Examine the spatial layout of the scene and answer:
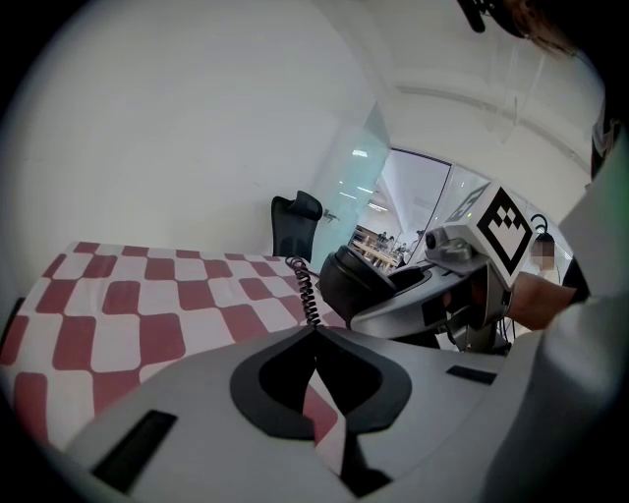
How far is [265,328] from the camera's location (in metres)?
0.248

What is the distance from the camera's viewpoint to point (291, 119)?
2.650ft

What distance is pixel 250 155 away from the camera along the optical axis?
0.775 meters

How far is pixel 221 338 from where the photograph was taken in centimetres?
18.8

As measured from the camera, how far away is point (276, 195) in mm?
1052

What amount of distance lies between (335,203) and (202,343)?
5.069 ft

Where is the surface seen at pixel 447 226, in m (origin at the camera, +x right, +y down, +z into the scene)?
(0.134, -0.026, 0.120)

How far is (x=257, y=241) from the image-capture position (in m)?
1.114

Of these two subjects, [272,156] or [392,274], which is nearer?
[392,274]

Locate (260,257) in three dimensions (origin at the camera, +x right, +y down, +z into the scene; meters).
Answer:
(-0.190, 0.019, 0.503)

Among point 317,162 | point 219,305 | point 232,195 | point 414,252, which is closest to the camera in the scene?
point 219,305

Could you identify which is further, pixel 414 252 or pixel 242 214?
pixel 414 252

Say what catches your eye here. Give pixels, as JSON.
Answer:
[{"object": "cord", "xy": [305, 287]}]

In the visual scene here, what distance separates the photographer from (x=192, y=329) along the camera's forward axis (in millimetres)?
173

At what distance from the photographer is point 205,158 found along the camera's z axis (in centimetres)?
61.0

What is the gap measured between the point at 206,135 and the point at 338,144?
1.093 m

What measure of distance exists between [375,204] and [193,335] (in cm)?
323.7

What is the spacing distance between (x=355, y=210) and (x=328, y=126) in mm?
1082
